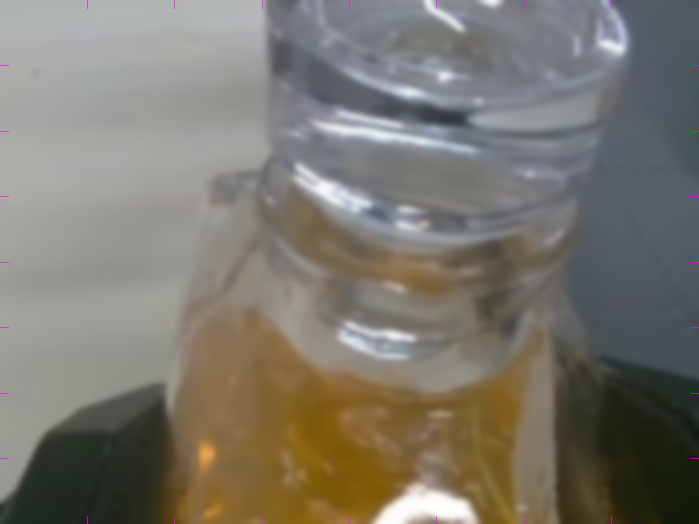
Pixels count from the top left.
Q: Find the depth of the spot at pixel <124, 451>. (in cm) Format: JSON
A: {"value_cm": 7.1}
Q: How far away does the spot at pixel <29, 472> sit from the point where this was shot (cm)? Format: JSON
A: {"value_cm": 6.7}
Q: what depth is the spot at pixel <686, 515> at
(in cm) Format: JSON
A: {"value_cm": 7.1}
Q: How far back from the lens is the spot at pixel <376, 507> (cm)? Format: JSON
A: {"value_cm": 7.8}
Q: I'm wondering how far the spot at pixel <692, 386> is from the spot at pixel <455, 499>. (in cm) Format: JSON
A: {"value_cm": 2.7}
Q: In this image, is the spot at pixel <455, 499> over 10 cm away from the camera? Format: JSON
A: {"value": false}
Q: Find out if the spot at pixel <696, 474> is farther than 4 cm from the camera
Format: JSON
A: {"value": true}
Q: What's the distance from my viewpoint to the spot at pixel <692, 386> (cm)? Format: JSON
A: {"value_cm": 7.9}
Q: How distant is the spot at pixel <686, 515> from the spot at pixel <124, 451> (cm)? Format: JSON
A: {"value_cm": 5.4}
